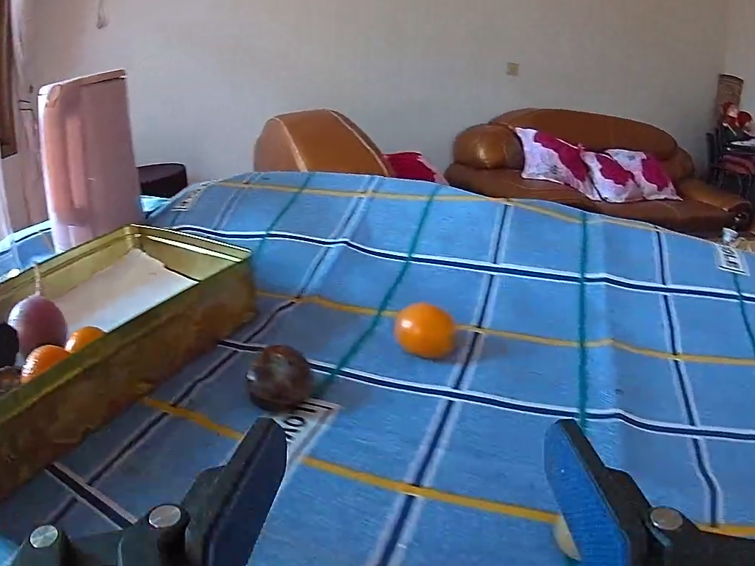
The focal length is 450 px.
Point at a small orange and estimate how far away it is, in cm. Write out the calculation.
Pixel: (425, 328)
Endpoints: (395, 320), (456, 341)
Span in pixels = √((456 − 395)² + (341 − 320)²) = 65 px
Physical span ≈ 4.3 cm
Depth = focal length × physical span / span in pixels = 450 × 4.3 / 65 = 29.8 cm
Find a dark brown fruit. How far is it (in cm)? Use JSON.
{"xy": [279, 376], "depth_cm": 24.5}
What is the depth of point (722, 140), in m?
2.988
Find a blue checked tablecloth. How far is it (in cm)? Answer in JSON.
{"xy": [627, 360], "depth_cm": 28.9}
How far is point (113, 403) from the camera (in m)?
0.228
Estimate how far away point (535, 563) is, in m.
0.164
